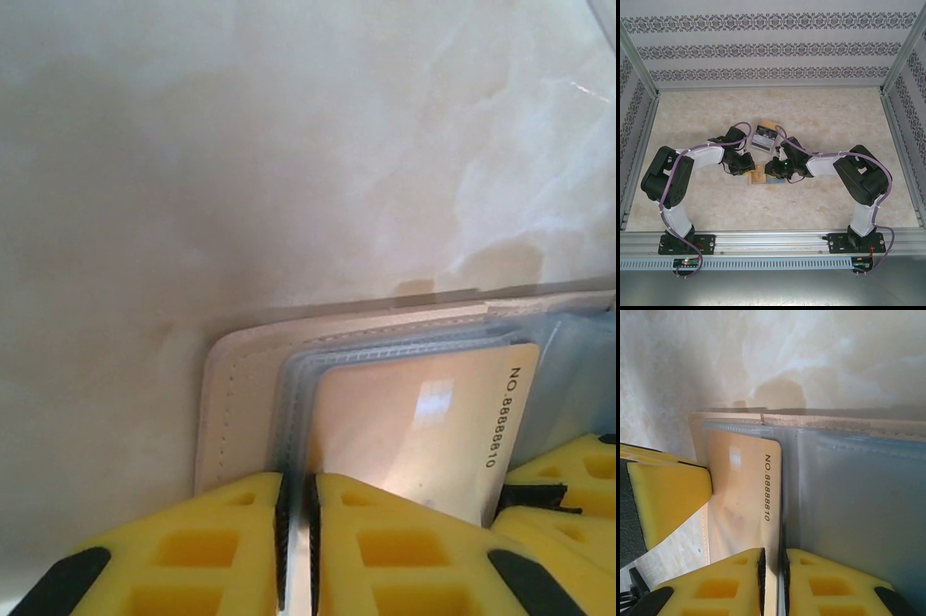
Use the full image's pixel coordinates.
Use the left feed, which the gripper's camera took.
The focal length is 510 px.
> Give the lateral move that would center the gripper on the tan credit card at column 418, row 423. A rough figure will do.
0.02 m right
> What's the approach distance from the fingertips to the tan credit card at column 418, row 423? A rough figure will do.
~0.01 m
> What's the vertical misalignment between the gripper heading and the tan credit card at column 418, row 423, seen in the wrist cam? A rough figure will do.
0.01 m up
